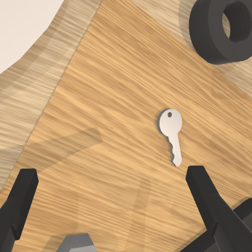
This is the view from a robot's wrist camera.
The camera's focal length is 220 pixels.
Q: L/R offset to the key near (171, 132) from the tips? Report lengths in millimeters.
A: Right: 47mm.
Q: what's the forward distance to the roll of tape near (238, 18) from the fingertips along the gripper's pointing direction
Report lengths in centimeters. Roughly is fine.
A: Approx. 11cm.
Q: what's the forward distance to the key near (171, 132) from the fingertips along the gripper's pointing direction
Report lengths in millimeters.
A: Approx. 55mm.
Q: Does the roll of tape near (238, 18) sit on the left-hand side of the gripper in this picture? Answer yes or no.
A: No.
